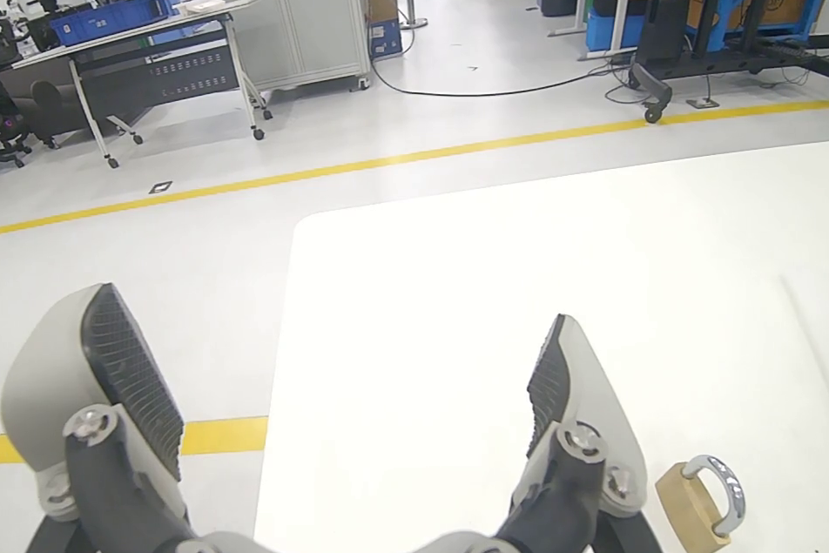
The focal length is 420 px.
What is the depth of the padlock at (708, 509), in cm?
20.5
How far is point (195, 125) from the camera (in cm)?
294.9
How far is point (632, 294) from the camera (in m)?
0.356
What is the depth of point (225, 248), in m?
1.780
